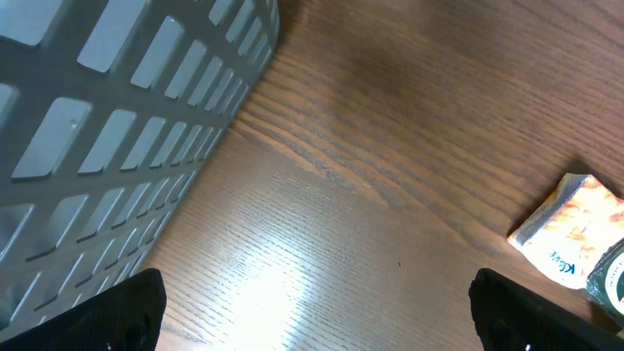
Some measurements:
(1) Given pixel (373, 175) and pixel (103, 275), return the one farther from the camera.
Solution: pixel (373, 175)
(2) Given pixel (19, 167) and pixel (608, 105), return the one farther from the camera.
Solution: pixel (608, 105)
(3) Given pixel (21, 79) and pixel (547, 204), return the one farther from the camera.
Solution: pixel (547, 204)
